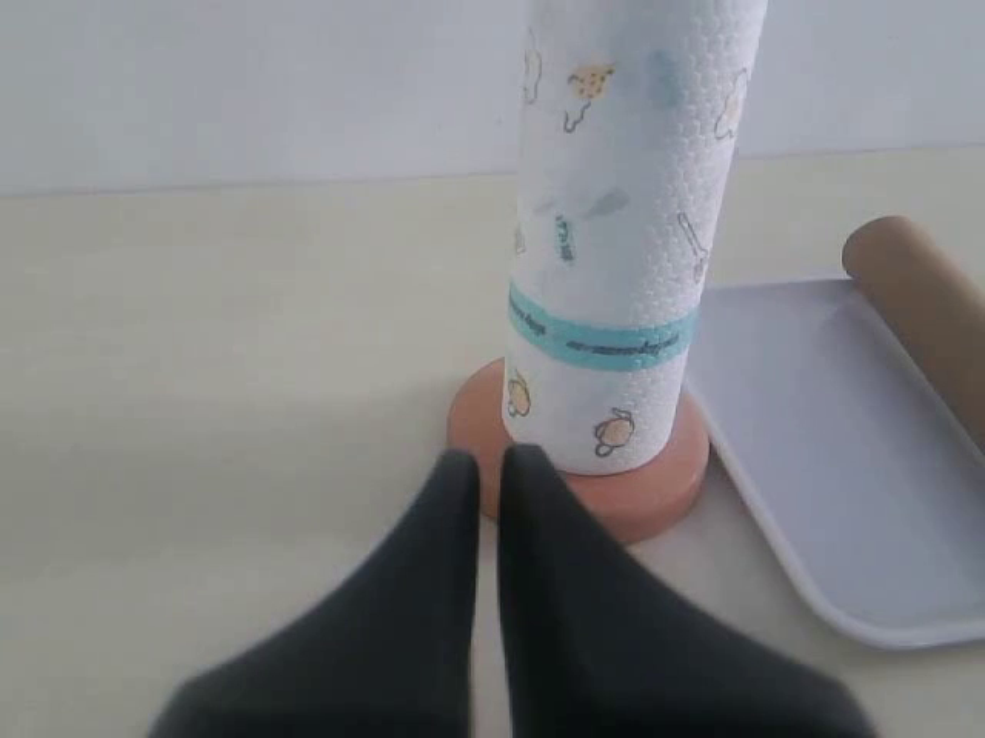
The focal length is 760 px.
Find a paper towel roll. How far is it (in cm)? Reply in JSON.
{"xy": [634, 85], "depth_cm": 22.7}
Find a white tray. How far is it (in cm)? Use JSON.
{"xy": [856, 472], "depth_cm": 38.1}
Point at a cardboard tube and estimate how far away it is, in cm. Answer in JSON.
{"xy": [925, 299], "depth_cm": 41.5}
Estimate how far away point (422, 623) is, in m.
0.068
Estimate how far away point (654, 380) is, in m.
0.306
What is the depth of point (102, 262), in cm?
54.9
